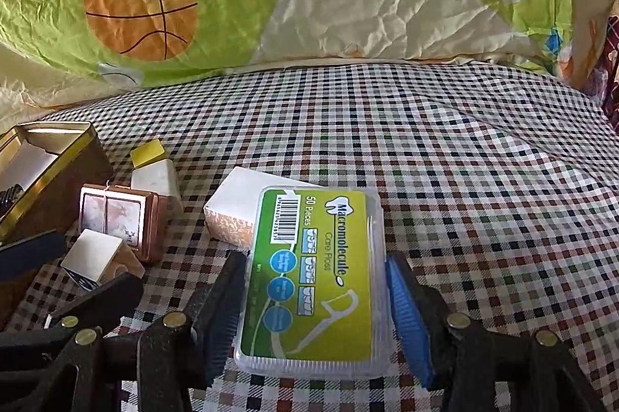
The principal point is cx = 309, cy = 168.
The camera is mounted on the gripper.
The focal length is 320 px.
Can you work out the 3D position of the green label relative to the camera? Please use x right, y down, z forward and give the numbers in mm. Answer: (-2, 38, 103)
